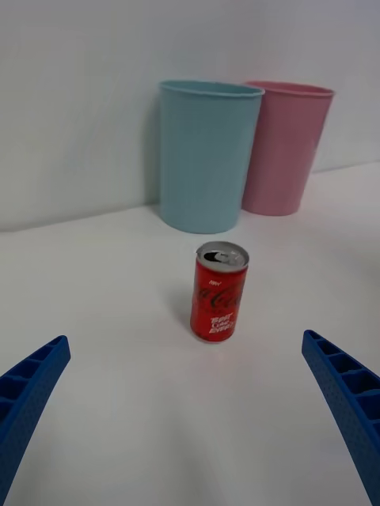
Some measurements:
Q1. How wide is the can from the gripper's point of view in m?
A1. approx. 0.050 m

Q2. Could you tell me how long the can is in the real world in m?
A2. approx. 0.109 m

